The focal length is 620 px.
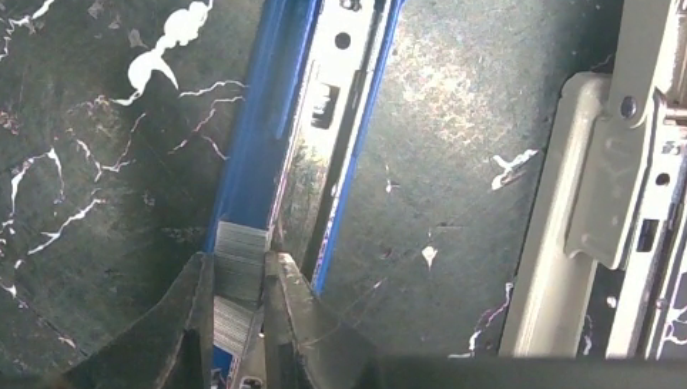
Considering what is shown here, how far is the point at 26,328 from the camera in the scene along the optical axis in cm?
18.9

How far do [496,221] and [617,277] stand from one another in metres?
0.034

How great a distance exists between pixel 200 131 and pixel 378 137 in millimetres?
50

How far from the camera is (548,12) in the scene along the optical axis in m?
0.177

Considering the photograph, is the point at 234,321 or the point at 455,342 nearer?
the point at 234,321

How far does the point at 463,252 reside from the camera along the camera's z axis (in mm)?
194

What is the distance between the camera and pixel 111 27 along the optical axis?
0.153m

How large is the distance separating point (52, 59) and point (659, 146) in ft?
0.514

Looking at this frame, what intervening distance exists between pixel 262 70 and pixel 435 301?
0.299 ft

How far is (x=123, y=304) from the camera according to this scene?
176 mm

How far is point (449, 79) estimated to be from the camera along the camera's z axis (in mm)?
177

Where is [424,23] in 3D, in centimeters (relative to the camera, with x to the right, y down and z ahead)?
(2.1, -4.6, 17.1)

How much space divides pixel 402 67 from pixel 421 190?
3.6cm

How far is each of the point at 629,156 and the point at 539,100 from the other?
2.9cm

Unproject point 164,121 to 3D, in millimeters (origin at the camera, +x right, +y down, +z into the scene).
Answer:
(-49, -20, 163)

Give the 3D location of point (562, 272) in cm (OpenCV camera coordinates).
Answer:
(6.2, 2.2, 19.1)

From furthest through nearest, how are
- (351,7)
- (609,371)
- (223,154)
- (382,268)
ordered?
(382,268)
(223,154)
(351,7)
(609,371)

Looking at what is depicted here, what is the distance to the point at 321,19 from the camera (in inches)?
5.50

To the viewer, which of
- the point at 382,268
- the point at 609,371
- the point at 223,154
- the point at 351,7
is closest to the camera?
the point at 609,371

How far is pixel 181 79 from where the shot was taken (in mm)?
161

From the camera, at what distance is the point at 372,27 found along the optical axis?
0.143 metres

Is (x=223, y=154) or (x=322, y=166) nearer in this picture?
(x=322, y=166)
